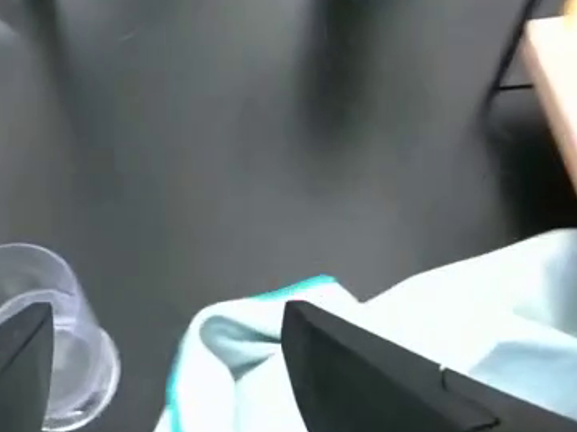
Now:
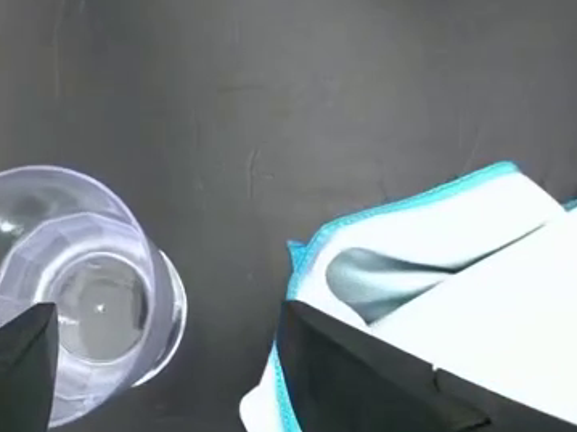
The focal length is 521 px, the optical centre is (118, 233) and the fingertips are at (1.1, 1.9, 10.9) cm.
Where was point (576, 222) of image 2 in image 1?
[364, 309]
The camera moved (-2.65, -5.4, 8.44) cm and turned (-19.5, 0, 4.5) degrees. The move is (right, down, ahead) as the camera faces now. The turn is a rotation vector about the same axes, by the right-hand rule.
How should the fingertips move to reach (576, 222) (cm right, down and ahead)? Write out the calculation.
Same point in image 1: (364, 309)
Lens distortion: small
Corrected for the turn = (364, 309) rotated by (19.5, 0, -4.5) degrees = (366, 110)
Shift in x = 366 - 576 = -210 px
Pixels from centre = 366 - 118 = 248 px
Depth = (focal length * move right - pixels from centre * move ahead) / shift = (521 * (-2.65) - 248 * 8.44) / (-210) = (-1380.65 - 2093.12) / (-210) = -3473.77 / (-210) = 16.5 cm
Right of the camera: about 14.7 cm
Down from the camera: about -0.4 cm
Offset = (right, down, depth) - fingertips = (14.7, -0.4, 16.5) - (1.1, 1.9, 10.9) = (13.6, -2.3, 5.6) cm
Between the fingers? no
